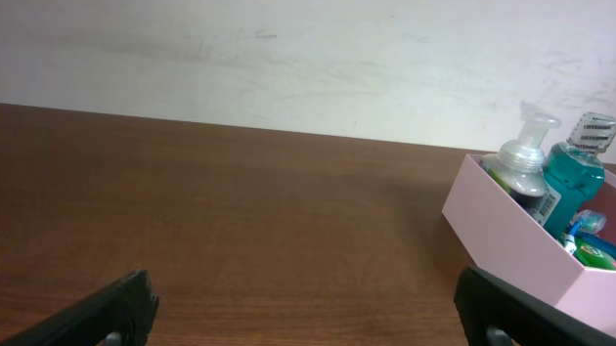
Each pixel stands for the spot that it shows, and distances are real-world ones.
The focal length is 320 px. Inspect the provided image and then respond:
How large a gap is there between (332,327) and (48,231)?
11.99 inches

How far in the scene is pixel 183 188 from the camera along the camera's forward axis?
0.422 m

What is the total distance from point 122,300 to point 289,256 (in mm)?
267

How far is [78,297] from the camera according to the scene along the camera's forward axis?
0.876 ft

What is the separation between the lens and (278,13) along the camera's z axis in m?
0.528

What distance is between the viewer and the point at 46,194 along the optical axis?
1.235 ft

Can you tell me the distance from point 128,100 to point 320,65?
1.189ft

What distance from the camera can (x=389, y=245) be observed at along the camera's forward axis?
0.372 meters

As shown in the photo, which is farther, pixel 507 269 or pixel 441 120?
pixel 441 120

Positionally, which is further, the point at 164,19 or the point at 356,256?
the point at 164,19

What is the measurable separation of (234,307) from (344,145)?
15.51 inches

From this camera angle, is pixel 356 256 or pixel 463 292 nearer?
pixel 463 292

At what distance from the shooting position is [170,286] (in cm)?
28.7

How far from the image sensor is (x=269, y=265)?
1.064ft

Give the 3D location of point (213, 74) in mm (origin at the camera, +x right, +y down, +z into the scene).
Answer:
(-171, -178, 574)

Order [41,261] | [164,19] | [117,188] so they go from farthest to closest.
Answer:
[164,19] > [117,188] > [41,261]

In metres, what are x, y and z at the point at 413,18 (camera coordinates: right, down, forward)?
(0.180, -0.265, 0.539)

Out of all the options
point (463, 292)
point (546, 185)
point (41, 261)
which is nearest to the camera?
point (463, 292)

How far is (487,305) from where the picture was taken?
80mm

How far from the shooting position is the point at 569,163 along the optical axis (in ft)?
1.044

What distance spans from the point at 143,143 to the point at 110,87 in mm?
154

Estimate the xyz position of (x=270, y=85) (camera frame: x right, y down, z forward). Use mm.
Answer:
(-69, -162, 587)

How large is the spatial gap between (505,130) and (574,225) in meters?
0.321
